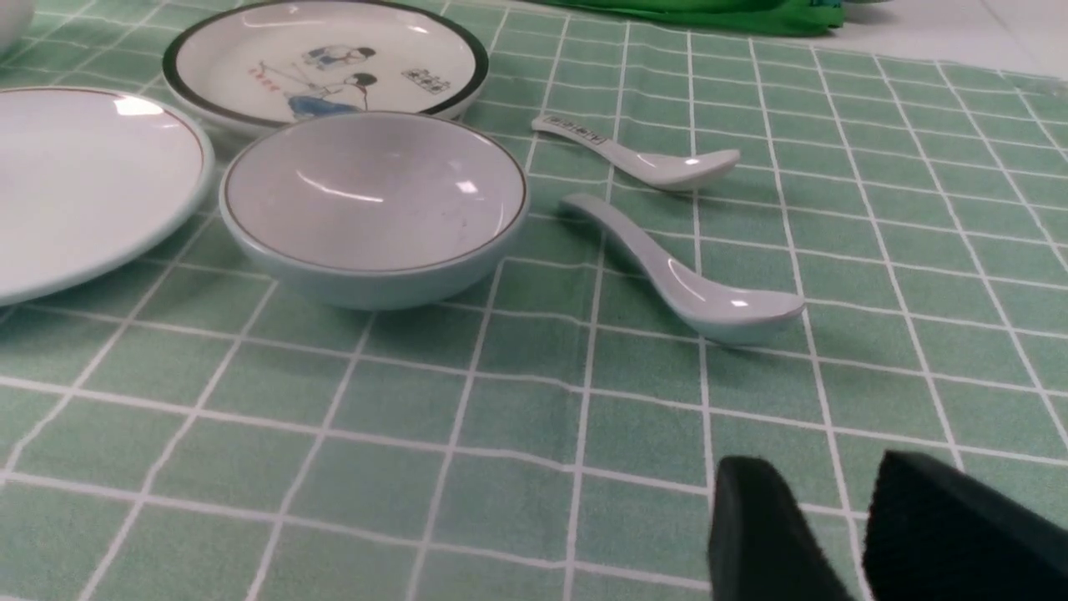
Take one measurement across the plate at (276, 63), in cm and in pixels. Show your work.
Actual span ≈ 18.7 cm
Edge pixels: (165, 78), (484, 48)
Apparent span = sqrt((484 - 165)^2 + (78 - 48)^2) = 320 px
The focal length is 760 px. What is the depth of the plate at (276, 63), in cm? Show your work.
Depth = focal length * actual span / apparent span = 760 * 18.7 / 320 = 44.4 cm
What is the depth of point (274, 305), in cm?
33.0
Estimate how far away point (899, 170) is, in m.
0.464
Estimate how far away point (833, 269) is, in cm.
38.4
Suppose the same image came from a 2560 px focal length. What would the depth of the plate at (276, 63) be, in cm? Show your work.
Depth = focal length * actual span / apparent span = 2560 * 18.7 / 320 = 149.6 cm
